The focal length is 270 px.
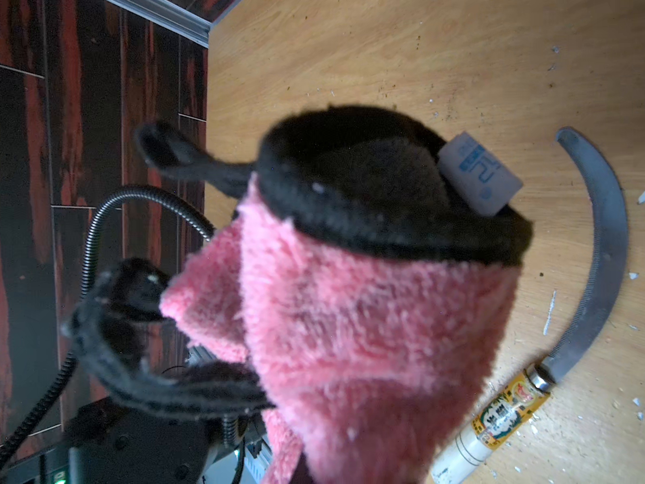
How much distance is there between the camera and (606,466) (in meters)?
0.165

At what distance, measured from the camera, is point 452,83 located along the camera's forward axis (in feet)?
0.765

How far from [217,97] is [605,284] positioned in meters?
0.708

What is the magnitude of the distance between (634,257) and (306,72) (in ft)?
1.297

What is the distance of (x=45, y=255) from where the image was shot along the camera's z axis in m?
0.596

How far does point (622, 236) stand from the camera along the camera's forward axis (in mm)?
155

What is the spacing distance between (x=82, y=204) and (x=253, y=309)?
2.500 ft

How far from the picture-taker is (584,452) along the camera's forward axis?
0.173m

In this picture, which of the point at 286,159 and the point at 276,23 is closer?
the point at 286,159

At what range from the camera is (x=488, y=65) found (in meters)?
0.210

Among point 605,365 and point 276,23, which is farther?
point 276,23

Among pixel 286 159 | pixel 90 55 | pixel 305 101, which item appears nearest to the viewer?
pixel 286 159

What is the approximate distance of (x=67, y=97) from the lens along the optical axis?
578 mm

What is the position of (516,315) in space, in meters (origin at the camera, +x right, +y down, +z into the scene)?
(0.151, 0.053, 0.201)

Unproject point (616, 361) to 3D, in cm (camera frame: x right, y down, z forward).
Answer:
(18.7, 7.1, 16.1)

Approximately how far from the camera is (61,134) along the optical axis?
0.582 meters

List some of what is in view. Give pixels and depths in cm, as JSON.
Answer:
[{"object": "bunched rag", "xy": [369, 327], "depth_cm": 5.1}]

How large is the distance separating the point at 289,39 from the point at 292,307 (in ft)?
1.555
